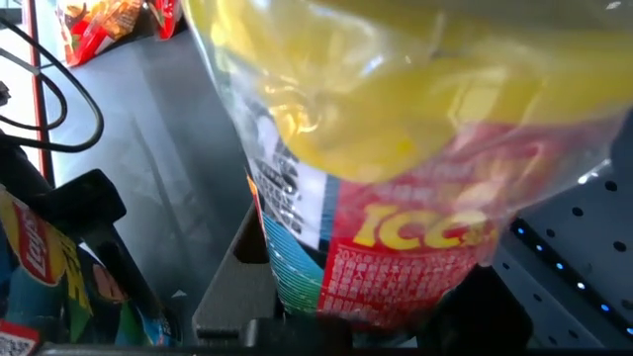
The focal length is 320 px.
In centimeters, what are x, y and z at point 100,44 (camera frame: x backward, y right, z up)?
(-46.3, -31.1, 19.2)

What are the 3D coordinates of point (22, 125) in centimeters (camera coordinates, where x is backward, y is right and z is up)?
(-38.2, -35.0, 6.2)

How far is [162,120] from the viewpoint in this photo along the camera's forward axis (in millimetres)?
381

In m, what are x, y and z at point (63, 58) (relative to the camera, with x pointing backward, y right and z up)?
(-0.462, -0.364, 0.171)

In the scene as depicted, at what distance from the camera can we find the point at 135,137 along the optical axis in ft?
1.20

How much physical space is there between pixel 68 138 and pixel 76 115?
0.133ft

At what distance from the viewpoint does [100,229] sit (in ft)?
0.64

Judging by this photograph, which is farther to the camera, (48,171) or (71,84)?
(71,84)

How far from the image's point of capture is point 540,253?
0.678ft

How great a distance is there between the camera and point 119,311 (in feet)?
0.56

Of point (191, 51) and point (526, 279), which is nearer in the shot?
point (526, 279)

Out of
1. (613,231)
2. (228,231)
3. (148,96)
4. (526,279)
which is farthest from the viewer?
(148,96)

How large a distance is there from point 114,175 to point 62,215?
0.16m

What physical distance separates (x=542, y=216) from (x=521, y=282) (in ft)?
0.15

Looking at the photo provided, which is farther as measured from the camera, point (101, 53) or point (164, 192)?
point (101, 53)

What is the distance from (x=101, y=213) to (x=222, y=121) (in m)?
0.20

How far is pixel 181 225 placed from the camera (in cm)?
29.6

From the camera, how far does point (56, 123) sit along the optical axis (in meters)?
0.38

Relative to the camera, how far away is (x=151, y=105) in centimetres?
39.7

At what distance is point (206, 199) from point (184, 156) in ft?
0.21

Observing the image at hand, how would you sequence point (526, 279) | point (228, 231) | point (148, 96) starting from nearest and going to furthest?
point (526, 279) → point (228, 231) → point (148, 96)

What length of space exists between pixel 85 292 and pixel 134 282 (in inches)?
1.88

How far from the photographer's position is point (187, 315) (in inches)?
9.82
